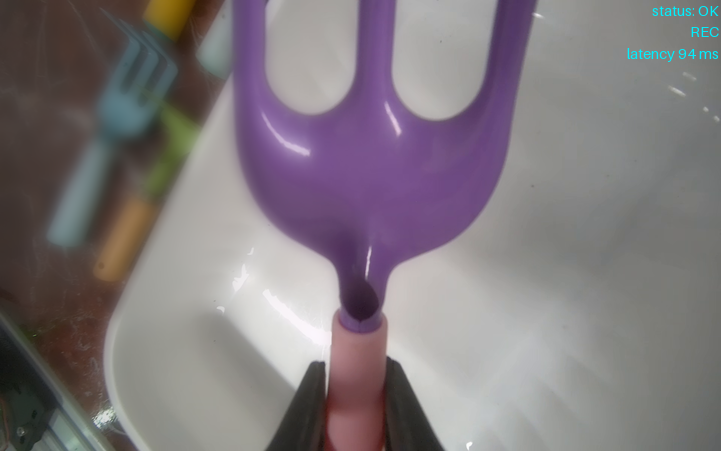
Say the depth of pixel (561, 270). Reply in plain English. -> 6.1 inches from the camera.
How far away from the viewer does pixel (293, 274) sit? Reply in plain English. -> 7.9 inches or so.
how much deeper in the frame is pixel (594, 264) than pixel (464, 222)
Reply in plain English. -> About 3.1 inches.
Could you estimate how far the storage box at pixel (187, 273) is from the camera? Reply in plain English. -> 6.9 inches or so.
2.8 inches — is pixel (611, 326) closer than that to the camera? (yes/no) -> No
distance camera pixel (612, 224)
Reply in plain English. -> It's 5.8 inches away.
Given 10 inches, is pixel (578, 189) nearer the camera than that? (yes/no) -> Yes
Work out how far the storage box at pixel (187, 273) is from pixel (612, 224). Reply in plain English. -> Roughly 10.6 inches in a straight line.
